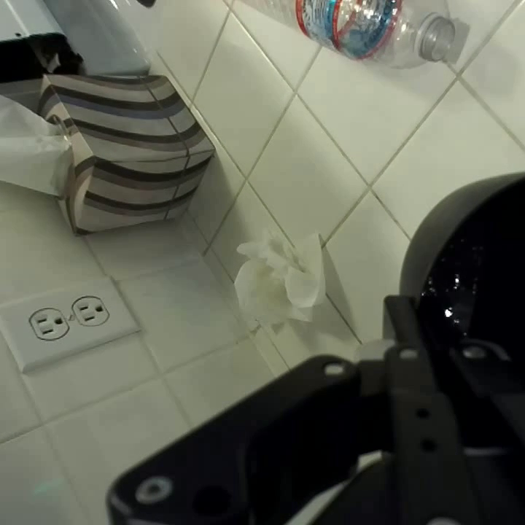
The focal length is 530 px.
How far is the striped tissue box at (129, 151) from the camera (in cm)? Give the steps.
Real size ~ 14.9 cm
Edge pixels: (117, 77), (142, 222)
Size in pixels = sqrt((142 - 117)**2 + (222 - 77)**2) = 147 px
Distance from the camera = focal length * real size / size in pixels = 530 * 14.9 / 147 = 53.7 cm
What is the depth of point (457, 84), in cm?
36.8
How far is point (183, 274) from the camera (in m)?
0.600
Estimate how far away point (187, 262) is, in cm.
61.2
